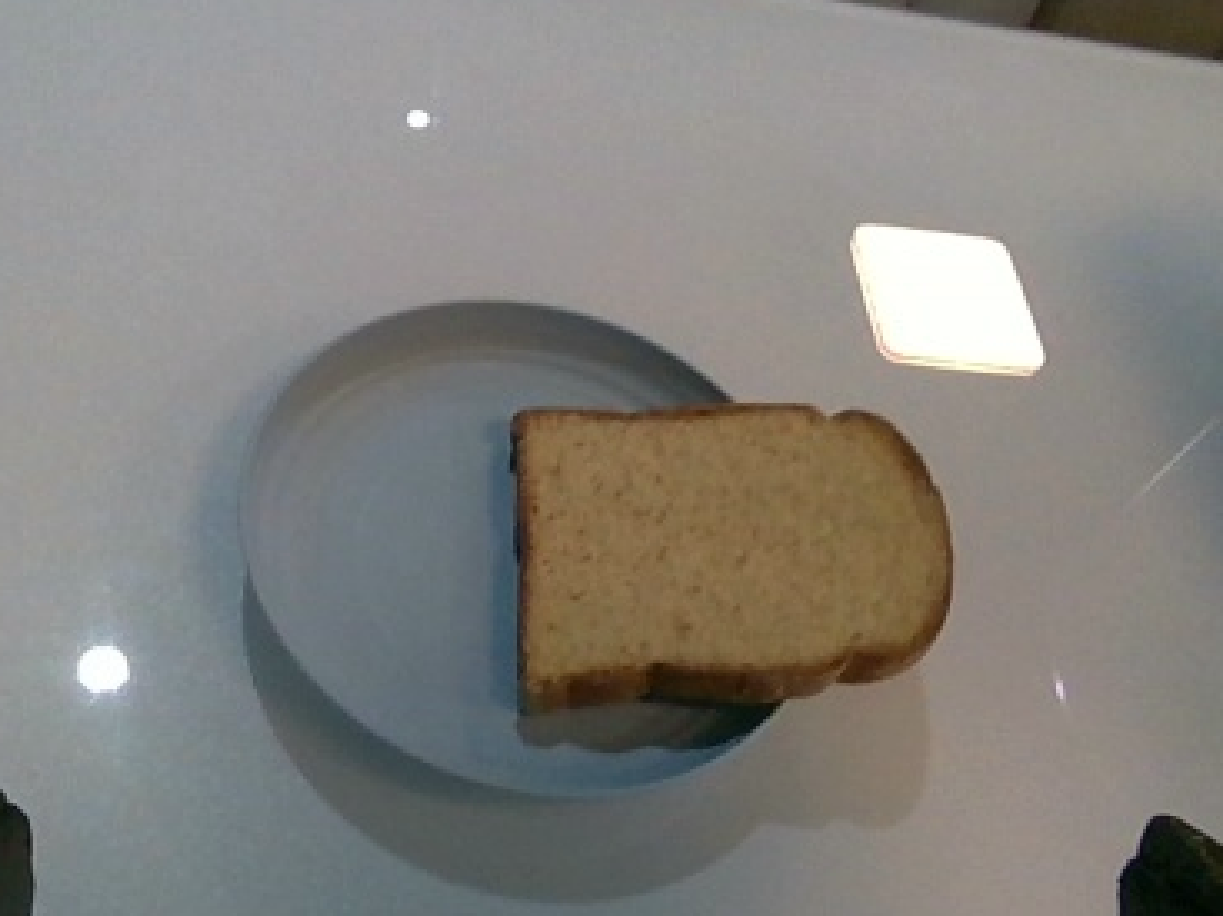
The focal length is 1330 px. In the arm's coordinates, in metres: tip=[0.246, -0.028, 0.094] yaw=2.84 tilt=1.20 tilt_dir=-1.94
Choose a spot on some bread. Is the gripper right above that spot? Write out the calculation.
Bread: at (724, 544)
Going straight down, the gripper lands: below the image
Offset right in the image ≈ 0.129 m
Offset up in the image ≈ 0.234 m
Image right, in the arm's axes = (cos(yaw), sin(yaw)) = (cos(2.84), sin(2.84)) = (-0.955, 0.297)
Image up, in the arm's axes = (-sin(yaw), cos(yaw)) = (-0.297, -0.955)
Move = offset right × image right + offset up × image up = 0.129 × (-0.955, 0.297) + 0.234 × (-0.297, -0.955) = (-0.193, -0.185) m
Goal = tip + move = (0.246, -0.028) + (-0.193, -0.185) = (0.053, -0.213) m
Length of the move = √((-0.193)² + (-0.185)²) = 0.267 m
Lined up (within 0.02 m)? 0.267 ≥ 0.02, so no
